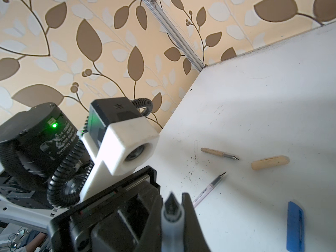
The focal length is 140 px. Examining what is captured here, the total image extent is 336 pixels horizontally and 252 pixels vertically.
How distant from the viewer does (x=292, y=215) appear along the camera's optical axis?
19.7 centimetres

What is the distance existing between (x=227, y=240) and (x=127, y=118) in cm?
27.6

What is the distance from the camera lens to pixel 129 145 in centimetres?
8.4

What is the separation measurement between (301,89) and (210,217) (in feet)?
1.052

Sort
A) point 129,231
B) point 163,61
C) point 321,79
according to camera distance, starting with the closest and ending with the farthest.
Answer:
1. point 129,231
2. point 321,79
3. point 163,61

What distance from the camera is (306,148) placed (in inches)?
9.17

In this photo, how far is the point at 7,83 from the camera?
52.9 centimetres

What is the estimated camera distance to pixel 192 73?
839 millimetres

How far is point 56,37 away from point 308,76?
32.68 inches

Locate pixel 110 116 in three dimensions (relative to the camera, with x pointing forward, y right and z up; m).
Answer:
(0.093, -0.037, 0.006)

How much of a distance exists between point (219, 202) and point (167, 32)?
2.524 ft

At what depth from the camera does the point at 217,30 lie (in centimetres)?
57.6

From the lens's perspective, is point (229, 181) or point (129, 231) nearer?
point (129, 231)

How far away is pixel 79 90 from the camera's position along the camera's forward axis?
620 mm

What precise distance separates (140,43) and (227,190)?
2.290 feet

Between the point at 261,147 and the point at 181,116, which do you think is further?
the point at 181,116

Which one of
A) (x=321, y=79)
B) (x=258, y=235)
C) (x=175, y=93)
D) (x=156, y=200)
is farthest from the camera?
(x=175, y=93)

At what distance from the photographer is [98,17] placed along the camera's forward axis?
2.006 ft

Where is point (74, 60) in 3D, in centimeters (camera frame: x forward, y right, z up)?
(59.8, -39.6, 25.8)

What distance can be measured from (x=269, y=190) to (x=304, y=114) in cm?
15.3

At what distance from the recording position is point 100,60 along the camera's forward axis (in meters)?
0.637

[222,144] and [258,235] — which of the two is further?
[222,144]

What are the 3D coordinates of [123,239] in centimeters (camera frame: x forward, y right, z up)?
(10.6, -3.2, -7.7)
